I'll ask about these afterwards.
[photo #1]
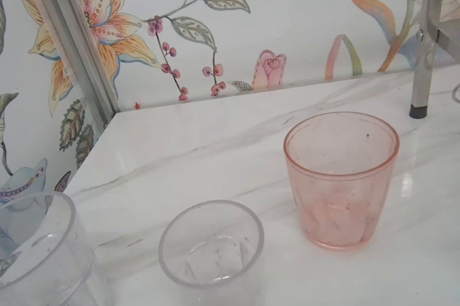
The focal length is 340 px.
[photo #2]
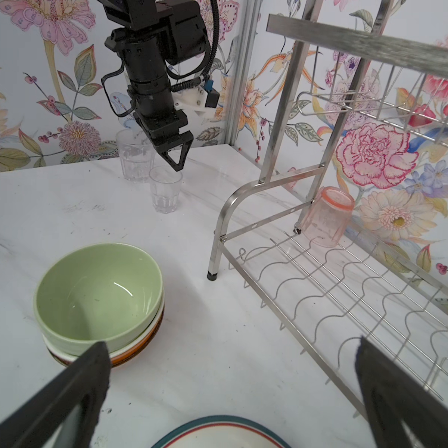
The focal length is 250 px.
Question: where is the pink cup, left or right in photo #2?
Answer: Right

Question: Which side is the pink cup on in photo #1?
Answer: Right

